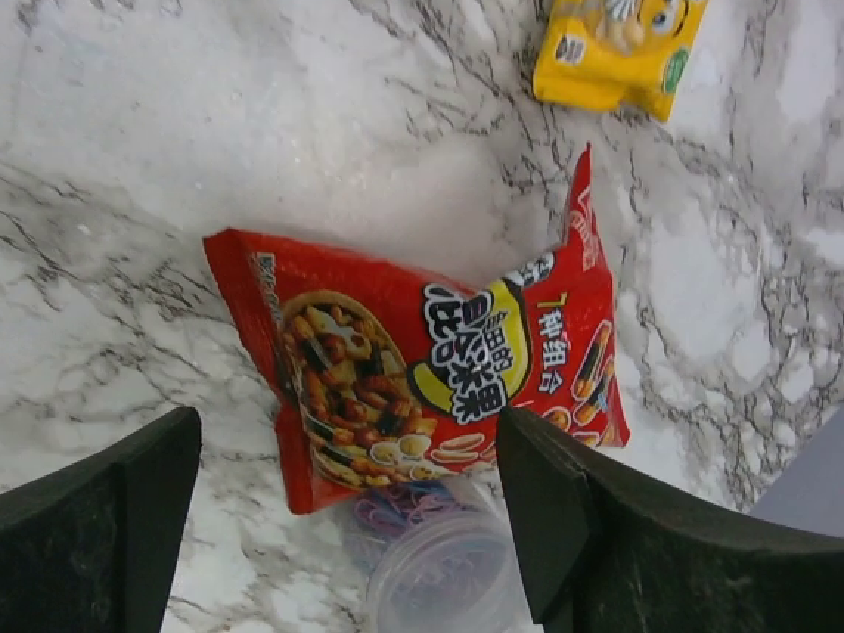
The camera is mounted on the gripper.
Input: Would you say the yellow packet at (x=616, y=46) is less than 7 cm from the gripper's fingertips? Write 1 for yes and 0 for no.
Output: 0
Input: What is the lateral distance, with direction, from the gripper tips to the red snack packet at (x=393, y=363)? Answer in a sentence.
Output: I need to move sideways to line up with the red snack packet at (x=393, y=363), and the move is 1.2 cm right.
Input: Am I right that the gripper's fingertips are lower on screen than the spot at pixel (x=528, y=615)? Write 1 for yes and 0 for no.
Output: 0.
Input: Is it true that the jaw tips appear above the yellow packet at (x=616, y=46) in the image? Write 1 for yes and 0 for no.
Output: 0.
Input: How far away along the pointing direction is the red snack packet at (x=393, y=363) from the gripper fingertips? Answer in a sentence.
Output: Looking down the gripper's axis, the fingertips are behind the red snack packet at (x=393, y=363) by 2.0 cm.
